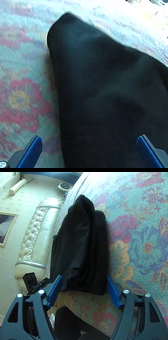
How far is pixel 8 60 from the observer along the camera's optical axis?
191mm

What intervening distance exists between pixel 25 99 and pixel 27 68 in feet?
0.184

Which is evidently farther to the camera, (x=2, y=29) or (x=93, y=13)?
(x=93, y=13)

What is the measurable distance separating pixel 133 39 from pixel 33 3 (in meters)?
0.405

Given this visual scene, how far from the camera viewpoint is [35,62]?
0.214 meters

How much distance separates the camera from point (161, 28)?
2.078m

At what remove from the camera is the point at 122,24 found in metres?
0.589

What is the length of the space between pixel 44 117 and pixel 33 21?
0.805ft

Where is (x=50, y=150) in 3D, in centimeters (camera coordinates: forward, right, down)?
(14.1, -4.0, 7.6)

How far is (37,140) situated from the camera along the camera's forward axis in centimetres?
10.0

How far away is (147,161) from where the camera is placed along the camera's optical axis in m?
0.084

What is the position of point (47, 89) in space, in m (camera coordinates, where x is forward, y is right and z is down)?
(0.192, -0.053, 0.007)

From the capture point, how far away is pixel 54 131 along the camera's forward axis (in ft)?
0.521

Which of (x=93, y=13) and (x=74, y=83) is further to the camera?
(x=93, y=13)

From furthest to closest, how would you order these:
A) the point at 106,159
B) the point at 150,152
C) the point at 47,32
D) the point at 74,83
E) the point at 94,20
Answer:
the point at 94,20, the point at 47,32, the point at 74,83, the point at 106,159, the point at 150,152

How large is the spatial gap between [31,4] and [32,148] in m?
0.409

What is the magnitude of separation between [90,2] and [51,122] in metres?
0.654

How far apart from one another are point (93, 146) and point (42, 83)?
4.55 inches

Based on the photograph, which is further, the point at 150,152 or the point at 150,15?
the point at 150,15

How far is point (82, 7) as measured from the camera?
1.653 ft

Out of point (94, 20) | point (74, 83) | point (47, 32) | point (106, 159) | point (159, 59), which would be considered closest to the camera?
point (106, 159)

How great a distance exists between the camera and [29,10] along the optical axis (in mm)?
318

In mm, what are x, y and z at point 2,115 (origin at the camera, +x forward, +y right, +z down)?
(140, -98, 34)
